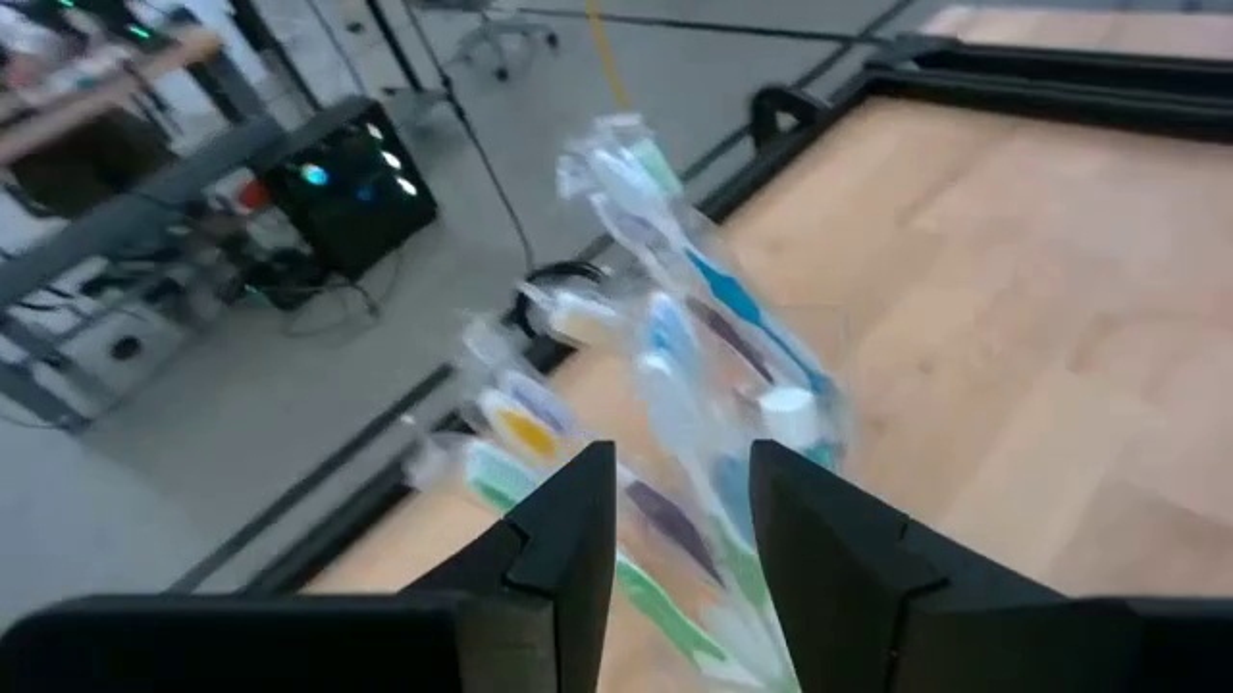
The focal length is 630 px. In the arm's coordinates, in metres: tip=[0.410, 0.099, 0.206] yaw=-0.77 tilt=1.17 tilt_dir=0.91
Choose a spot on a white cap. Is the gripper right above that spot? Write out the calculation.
White cap: at (794, 424)
Going straight down, the gripper lands: below the picture
Gap right in the picture ≈ 0.032 m
Gap up in the picture ≈ 0.096 m
Picture right, in the arm's axes = (cos(yaw), sin(yaw)) = (cos(-0.77), sin(-0.77)) = (0.718, -0.696)
Picture up, in the arm's axes = (-sin(yaw), cos(yaw)) = (0.696, 0.718)
Move = gap right × picture right + gap up × picture up = 0.032 × (0.718, -0.696) + 0.096 × (0.696, 0.718) = (0.090, 0.047) m
Target = tip + move = (0.410, 0.099) + (0.090, 0.047) = (0.500, 0.146) m
Length of the move = √(0.090² + 0.047²) = 0.102 m
Lined up (within 0.02 m)? 0.102 ≥ 0.02, so no
